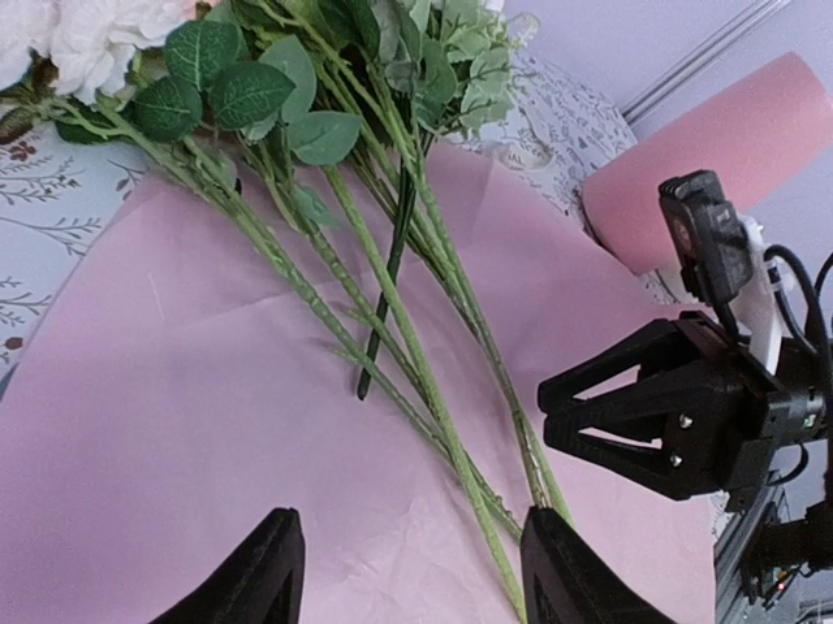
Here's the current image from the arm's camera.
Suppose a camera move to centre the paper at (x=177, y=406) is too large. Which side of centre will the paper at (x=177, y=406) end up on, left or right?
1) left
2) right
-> 2
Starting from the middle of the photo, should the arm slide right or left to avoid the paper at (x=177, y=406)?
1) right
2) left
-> 1
